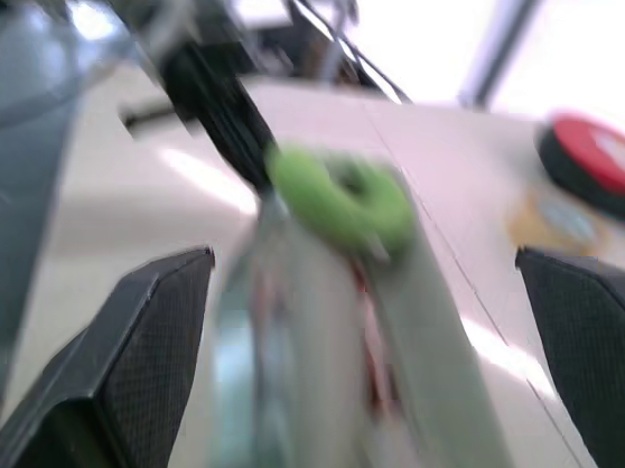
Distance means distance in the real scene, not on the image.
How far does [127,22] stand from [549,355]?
273 millimetres

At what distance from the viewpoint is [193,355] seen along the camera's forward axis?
3.48 inches

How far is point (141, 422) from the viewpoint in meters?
0.065

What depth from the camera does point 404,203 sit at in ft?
0.625

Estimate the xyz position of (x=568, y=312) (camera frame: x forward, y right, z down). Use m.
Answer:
(0.080, 0.047, 0.015)

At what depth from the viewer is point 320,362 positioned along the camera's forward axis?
16.0 cm

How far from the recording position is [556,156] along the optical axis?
2.063ft

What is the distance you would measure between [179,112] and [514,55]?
3.646ft

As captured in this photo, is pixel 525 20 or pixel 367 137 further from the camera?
pixel 525 20

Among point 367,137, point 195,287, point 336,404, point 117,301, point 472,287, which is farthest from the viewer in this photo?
point 367,137

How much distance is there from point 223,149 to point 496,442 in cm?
19.6

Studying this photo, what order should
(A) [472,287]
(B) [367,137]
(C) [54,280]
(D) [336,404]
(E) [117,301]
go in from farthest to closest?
(B) [367,137] → (A) [472,287] → (C) [54,280] → (D) [336,404] → (E) [117,301]

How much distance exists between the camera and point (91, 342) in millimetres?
62

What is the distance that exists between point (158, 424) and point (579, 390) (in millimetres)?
72

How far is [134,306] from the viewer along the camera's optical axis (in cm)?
6.8

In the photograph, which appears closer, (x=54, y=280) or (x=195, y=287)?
(x=195, y=287)

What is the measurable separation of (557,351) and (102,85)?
1.999 ft

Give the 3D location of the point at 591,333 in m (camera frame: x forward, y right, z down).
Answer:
(0.073, 0.047, 0.017)

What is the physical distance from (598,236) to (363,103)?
15.39 inches

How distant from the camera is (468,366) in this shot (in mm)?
167

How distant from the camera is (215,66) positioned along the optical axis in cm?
24.3

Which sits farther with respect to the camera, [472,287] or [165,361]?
[472,287]

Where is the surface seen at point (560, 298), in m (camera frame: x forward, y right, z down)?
(0.083, 0.047, 0.012)
